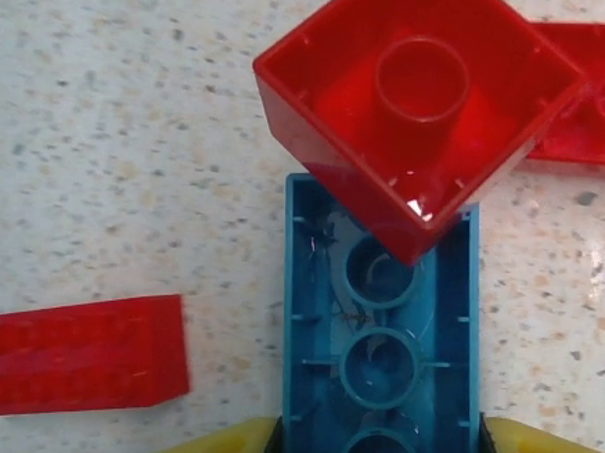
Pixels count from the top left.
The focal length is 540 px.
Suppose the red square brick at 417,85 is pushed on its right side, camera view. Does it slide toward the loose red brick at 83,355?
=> yes
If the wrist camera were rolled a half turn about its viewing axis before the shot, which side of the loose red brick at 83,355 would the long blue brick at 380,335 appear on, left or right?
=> left
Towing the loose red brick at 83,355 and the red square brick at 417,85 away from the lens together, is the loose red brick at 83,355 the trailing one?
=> no
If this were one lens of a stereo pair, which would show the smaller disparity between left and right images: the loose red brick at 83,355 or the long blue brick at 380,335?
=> the loose red brick
